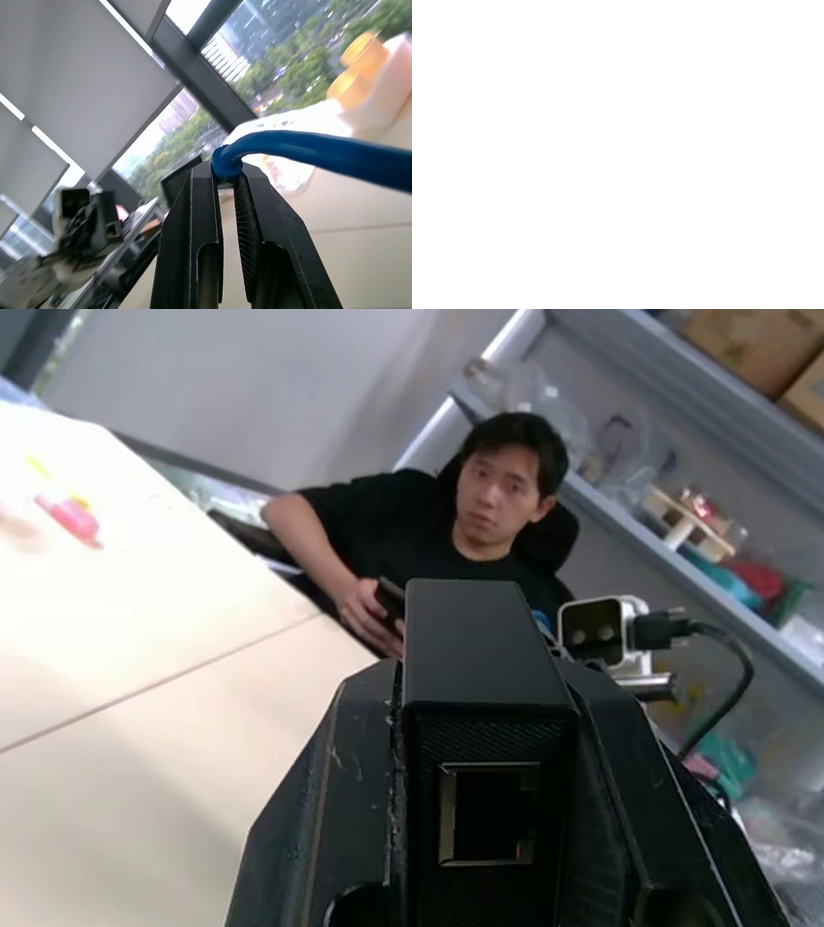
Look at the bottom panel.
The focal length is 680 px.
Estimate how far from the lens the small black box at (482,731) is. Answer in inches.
3in

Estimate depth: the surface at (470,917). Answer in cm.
8cm

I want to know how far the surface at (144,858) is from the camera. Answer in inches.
12in

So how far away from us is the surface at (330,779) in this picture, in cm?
6cm

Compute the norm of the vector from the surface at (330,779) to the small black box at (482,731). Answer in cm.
2cm

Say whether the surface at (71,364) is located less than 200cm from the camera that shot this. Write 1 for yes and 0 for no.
1

